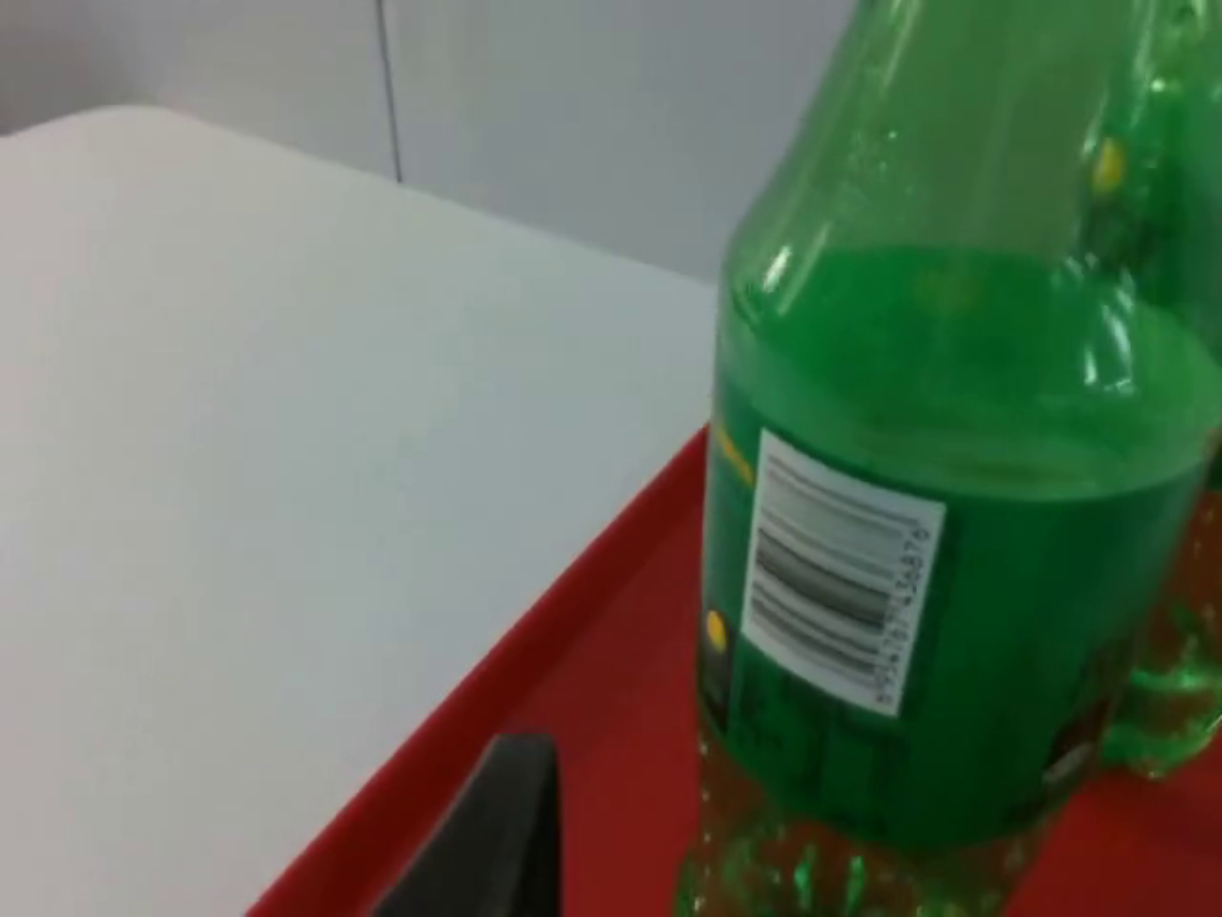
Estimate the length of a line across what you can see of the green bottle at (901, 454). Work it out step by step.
Actual size: about 5.8 cm
Endpoints: (709, 440), (1204, 477)
Size in the image = sqrt((1204 - 709)^2 + (477 - 440)^2) = 496 px
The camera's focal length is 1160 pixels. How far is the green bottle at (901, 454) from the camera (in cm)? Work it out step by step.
Distance = focal length * actual size / size in the image = 1160 * 5.8 / 496 = 13.6 cm
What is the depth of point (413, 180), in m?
0.57
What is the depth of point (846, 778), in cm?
15.6
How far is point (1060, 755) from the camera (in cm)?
15.3
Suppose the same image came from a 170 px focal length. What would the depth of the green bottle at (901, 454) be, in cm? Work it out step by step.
Distance = focal length * actual size / size in the image = 170 * 5.8 / 496 = 2.0 cm
